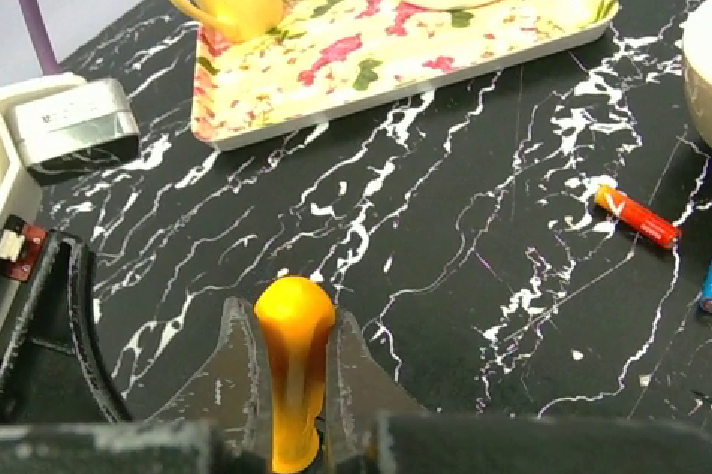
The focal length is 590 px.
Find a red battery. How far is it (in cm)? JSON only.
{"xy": [639, 217], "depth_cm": 27.4}
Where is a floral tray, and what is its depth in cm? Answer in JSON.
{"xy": [349, 50], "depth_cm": 44.5}
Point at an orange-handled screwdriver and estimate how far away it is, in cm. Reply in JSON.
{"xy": [293, 310], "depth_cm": 12.1}
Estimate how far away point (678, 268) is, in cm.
26.2
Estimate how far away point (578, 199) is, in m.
0.30
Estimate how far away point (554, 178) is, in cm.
31.6
